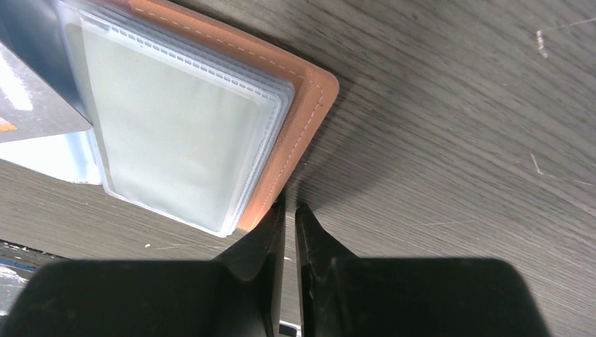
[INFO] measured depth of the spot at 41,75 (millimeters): 89
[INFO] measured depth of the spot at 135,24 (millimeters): 77
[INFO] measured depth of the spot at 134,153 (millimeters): 111
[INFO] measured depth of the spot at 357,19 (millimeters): 77
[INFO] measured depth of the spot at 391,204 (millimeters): 135
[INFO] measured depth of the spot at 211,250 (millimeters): 207
